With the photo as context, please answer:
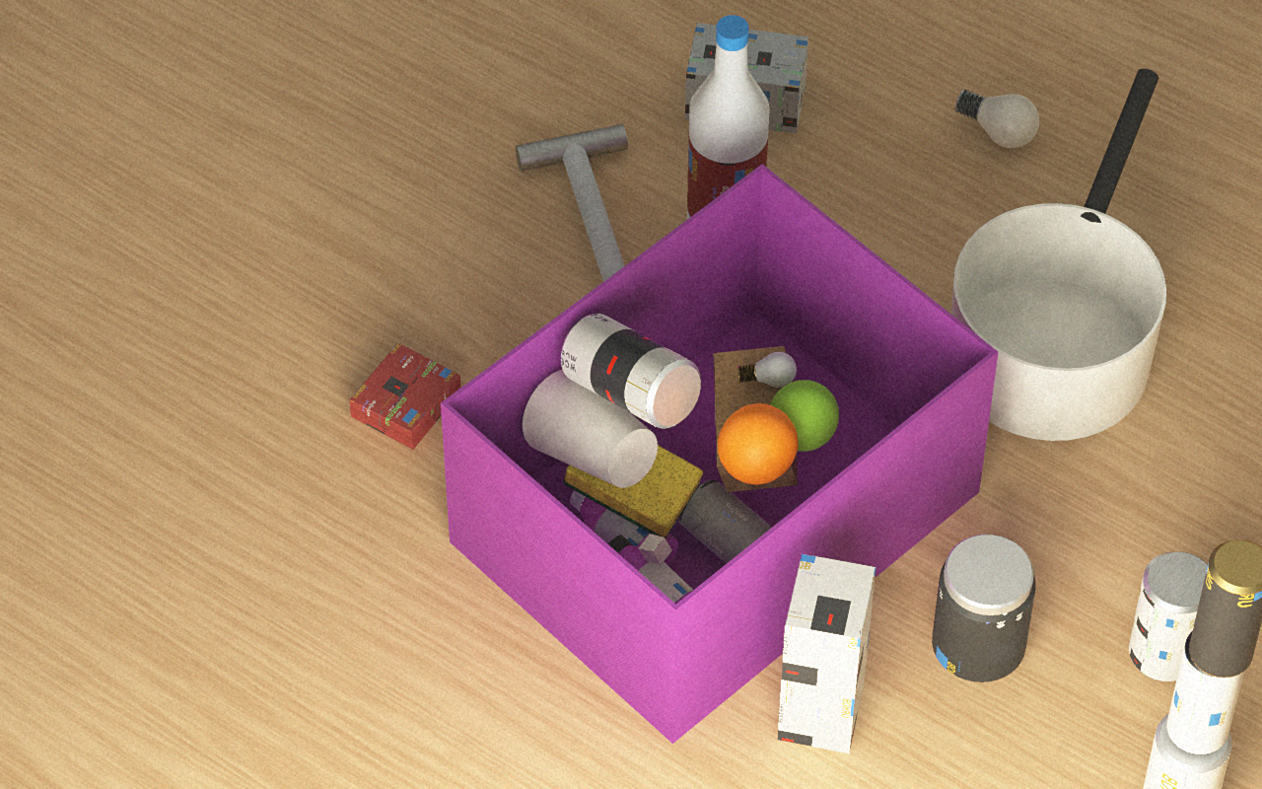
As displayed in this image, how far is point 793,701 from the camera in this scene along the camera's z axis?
10.867ft

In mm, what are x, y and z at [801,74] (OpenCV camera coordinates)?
(170, -319, 3744)

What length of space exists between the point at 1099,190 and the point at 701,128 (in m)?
0.389

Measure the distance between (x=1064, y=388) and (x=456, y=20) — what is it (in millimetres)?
796

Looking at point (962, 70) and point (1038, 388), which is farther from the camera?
point (962, 70)

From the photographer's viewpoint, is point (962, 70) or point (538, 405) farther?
point (962, 70)

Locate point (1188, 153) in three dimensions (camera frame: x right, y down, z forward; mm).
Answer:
(561, -243, 3778)

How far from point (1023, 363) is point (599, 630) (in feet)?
1.568

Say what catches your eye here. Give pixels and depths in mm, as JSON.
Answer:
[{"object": "box", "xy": [825, 653], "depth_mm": 3238}]

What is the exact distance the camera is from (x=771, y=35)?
3775mm

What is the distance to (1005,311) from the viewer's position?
365.4cm

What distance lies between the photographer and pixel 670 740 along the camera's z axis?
3366mm

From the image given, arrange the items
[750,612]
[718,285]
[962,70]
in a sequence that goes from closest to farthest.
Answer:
[750,612], [718,285], [962,70]

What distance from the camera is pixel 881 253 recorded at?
3.700 metres

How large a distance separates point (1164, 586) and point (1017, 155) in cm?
61.6

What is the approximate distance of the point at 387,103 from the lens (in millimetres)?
3814

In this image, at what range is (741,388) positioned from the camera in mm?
3450

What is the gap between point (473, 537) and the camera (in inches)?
135.60
